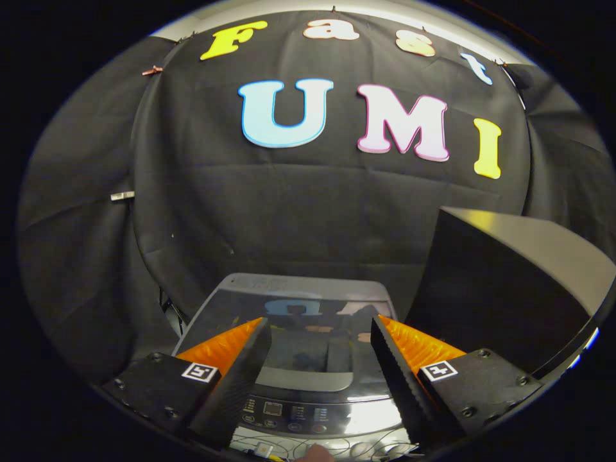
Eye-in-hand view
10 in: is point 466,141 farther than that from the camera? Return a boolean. true
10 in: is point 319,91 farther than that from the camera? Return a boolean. true
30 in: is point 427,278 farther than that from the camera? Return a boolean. false
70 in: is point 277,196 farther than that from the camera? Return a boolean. false
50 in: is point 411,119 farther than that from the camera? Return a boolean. false
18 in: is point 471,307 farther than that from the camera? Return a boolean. false
